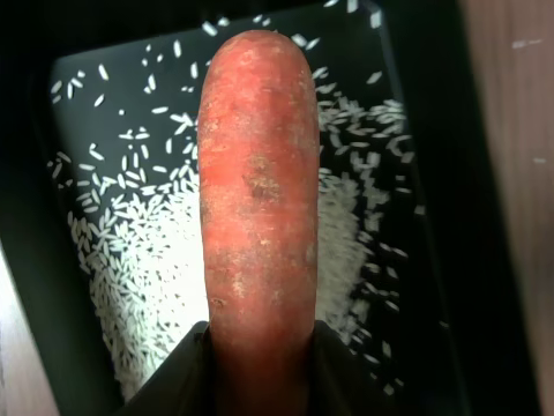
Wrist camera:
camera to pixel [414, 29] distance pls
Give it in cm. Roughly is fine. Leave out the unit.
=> 19
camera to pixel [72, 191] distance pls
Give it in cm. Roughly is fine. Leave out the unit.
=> 16
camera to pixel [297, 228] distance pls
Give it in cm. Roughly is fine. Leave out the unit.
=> 8
